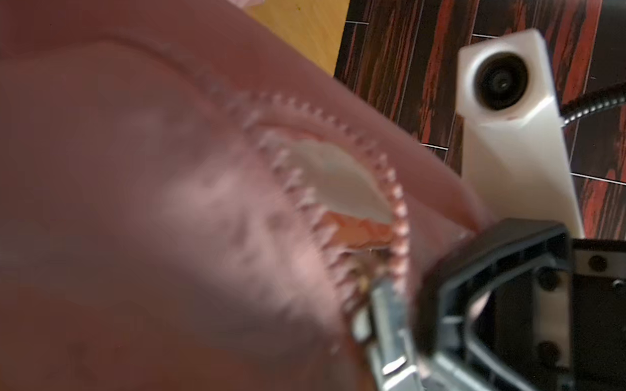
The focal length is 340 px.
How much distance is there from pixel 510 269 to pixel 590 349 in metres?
0.049

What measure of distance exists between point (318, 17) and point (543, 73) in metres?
0.529

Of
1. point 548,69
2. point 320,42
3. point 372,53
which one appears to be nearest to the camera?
point 548,69

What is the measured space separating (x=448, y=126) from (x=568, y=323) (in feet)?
2.026

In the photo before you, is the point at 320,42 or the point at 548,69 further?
the point at 320,42

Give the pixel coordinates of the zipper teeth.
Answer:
[316,205]

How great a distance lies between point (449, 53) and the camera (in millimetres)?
667

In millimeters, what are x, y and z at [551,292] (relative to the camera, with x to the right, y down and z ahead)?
(80, 30, 104)

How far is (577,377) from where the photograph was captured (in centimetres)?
10.1

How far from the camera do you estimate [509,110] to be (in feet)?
0.428

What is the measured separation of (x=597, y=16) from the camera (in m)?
0.573

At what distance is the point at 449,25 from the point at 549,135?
652 millimetres

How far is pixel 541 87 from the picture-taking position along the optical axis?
12.2cm

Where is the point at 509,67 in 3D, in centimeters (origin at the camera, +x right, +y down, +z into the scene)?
(8.1, -4.9, 12.9)

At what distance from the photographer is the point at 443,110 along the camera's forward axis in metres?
0.666

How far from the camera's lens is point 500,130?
0.137 meters

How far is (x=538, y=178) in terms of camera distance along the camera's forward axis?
13.4cm

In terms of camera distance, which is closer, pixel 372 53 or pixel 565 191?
pixel 565 191
